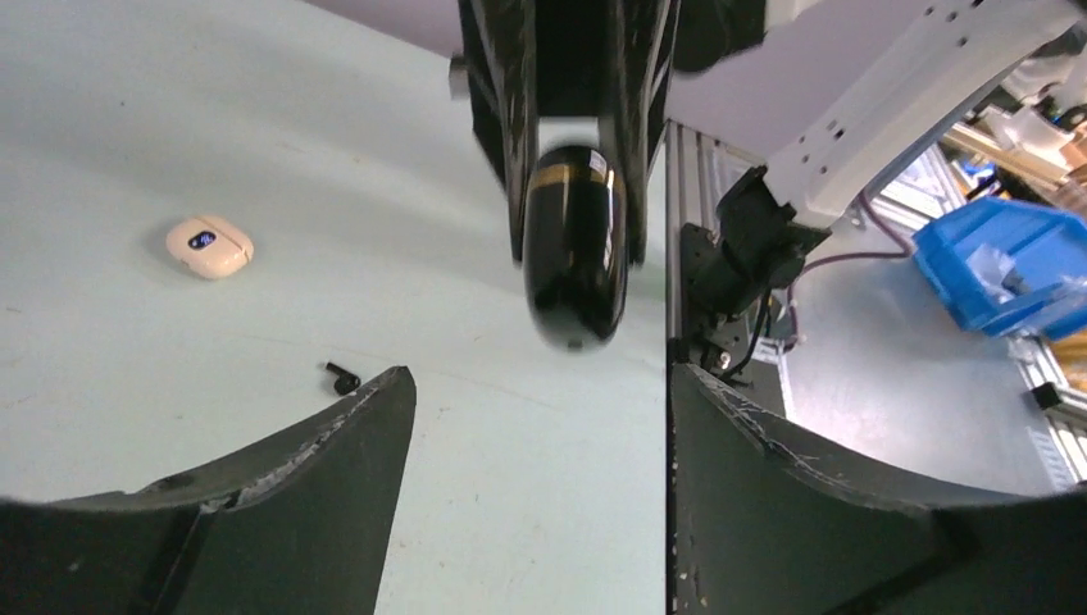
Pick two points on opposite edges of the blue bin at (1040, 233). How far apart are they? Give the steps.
Physical size ≈ 17.9 cm
Edge pixels: (1000, 199), (1000, 335)
Apparent size = 335 - 199 = 136 px
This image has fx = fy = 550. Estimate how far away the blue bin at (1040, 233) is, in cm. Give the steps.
Depth = focal length · physical size / apparent size = 550 · 17.9 / 136 = 72.4 cm
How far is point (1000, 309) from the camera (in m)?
0.67
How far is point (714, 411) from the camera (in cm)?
11.1
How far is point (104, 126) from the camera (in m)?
0.45
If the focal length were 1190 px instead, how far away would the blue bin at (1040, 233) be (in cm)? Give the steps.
Depth = focal length · physical size / apparent size = 1190 · 17.9 / 136 = 156.6 cm
